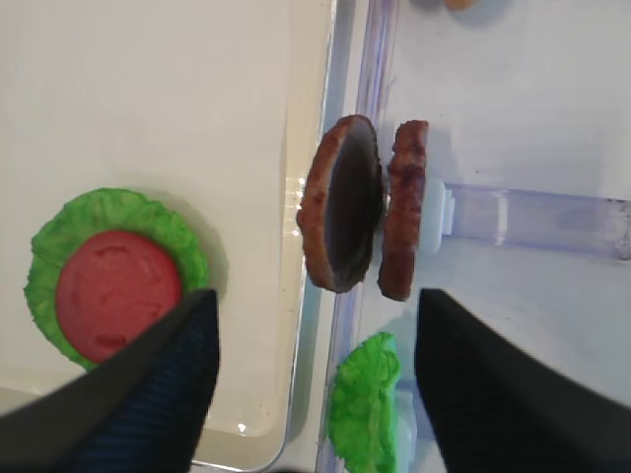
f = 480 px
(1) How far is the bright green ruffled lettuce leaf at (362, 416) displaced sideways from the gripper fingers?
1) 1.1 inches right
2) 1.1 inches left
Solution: 1) 1.1 inches right
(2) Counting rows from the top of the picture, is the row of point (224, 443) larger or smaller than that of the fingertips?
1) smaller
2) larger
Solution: 2) larger
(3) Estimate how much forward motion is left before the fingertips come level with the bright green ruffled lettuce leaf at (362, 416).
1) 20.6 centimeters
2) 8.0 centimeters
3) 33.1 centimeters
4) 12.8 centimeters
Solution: 4) 12.8 centimeters
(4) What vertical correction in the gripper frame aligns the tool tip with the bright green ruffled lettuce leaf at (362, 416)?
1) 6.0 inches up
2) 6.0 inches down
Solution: 2) 6.0 inches down
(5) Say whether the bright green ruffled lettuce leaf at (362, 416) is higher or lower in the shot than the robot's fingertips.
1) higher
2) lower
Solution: 2) lower
